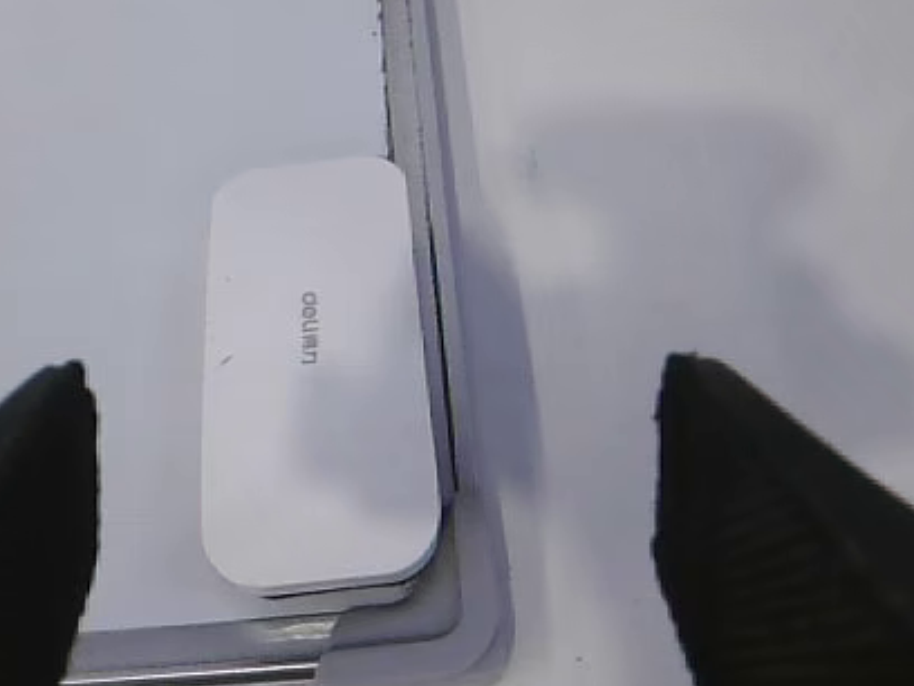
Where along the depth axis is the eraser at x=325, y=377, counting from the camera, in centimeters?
~29.6 cm
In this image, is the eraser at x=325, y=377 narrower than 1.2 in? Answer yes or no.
no
